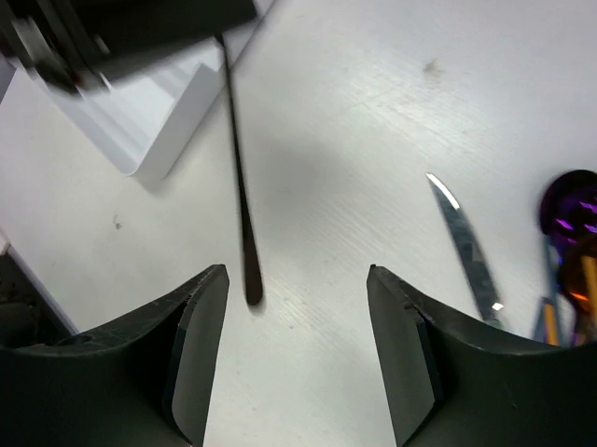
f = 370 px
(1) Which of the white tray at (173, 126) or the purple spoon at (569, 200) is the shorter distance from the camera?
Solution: The purple spoon
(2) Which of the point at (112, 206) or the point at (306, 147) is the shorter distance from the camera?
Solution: The point at (306, 147)
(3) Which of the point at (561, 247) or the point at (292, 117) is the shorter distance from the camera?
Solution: The point at (561, 247)
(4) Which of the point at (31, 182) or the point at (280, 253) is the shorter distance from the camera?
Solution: The point at (280, 253)
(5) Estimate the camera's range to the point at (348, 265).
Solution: 31.1 cm
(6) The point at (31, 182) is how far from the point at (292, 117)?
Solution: 37.3 cm
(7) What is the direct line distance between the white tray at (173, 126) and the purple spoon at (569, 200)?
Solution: 32.3 cm
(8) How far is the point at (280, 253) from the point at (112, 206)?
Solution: 21.7 cm
